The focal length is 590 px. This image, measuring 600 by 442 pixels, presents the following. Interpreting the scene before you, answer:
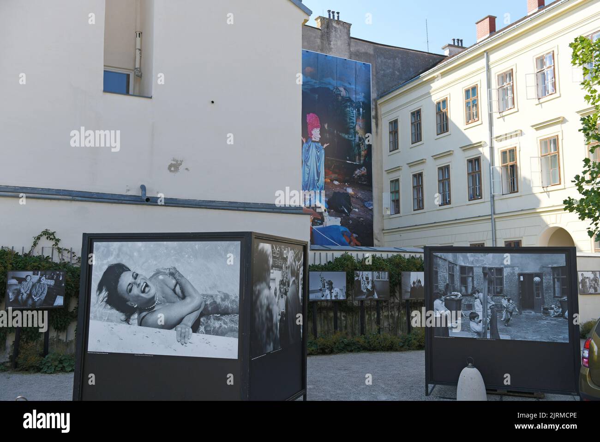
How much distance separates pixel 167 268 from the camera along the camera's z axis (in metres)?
7.25

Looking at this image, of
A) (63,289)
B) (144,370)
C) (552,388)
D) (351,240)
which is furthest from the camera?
(351,240)

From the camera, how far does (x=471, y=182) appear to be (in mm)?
31016

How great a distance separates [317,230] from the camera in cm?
3303

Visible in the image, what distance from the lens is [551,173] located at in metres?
26.4

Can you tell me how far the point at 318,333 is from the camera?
52.1 ft

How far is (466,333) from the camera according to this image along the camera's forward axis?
9.42 meters

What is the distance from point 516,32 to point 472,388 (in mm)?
24197

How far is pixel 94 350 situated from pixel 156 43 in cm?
1072

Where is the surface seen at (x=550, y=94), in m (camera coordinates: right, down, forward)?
(11.30, -5.70, 26.41)

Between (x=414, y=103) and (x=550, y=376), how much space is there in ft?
93.1

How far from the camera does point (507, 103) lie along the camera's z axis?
95.0 feet

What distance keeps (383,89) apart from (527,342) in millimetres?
30832

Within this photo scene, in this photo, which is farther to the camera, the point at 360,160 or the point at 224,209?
the point at 360,160

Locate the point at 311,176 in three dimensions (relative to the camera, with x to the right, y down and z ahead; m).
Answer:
(0.67, -2.52, 33.44)

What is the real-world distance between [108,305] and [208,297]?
1.41 meters

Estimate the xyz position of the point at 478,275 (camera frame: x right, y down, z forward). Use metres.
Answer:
(2.90, 0.89, 9.50)

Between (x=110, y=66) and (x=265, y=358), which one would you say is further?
(x=110, y=66)

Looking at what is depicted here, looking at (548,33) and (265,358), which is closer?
(265,358)

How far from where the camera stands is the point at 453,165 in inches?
1273

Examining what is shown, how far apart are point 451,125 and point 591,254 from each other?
12625mm

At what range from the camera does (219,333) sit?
6938 millimetres

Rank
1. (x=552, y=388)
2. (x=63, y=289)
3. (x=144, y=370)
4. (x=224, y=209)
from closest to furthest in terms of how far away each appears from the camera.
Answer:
1. (x=144, y=370)
2. (x=552, y=388)
3. (x=63, y=289)
4. (x=224, y=209)
